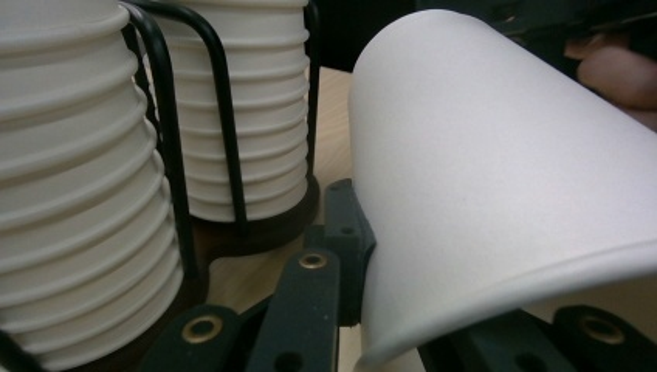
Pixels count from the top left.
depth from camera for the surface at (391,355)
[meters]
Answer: 0.066
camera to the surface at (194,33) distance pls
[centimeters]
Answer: 14.0
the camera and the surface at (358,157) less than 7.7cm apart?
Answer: No.
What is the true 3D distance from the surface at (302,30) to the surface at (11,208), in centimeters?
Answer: 14.2
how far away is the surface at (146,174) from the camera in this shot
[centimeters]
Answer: 12.7
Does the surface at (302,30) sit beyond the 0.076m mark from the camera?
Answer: Yes.
